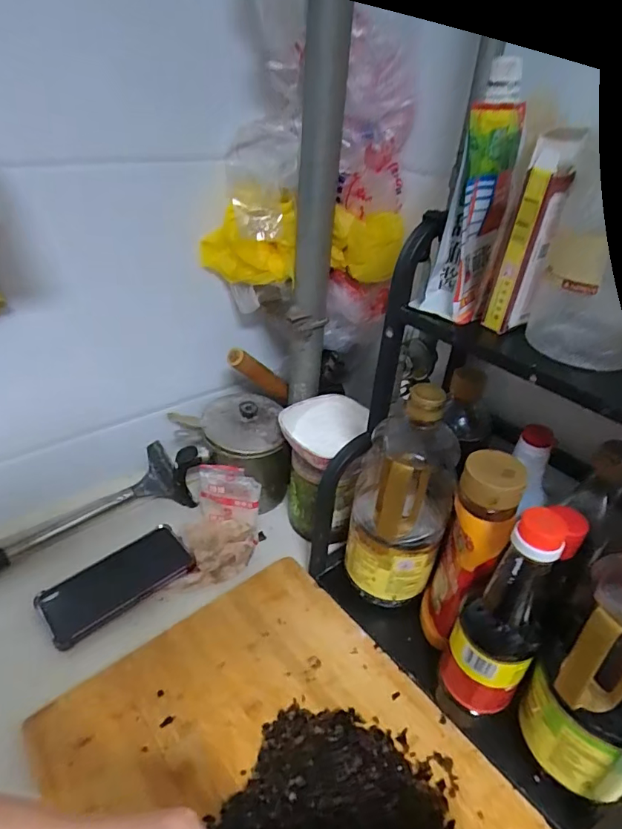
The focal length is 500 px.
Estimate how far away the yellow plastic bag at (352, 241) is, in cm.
58.0
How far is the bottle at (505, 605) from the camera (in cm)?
41.4
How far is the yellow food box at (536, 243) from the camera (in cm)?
36.1
